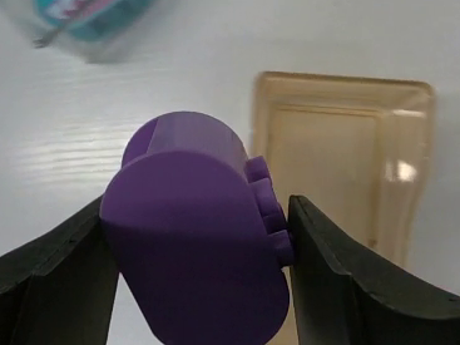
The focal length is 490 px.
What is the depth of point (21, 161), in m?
0.302
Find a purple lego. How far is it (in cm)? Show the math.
Position in the image: (196, 271)
Endpoints: (118, 265), (280, 208)
Apparent size = √((280 - 118)² + (265 - 208)²) = 172 px
Actual size ≈ 4.4 cm
Distance = focal length × actual size / apparent size = 490 × 4.4 / 172 = 12.5 cm
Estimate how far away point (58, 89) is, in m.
0.301
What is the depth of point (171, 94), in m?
0.294
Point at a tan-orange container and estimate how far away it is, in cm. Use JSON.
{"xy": [352, 147], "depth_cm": 28.1}
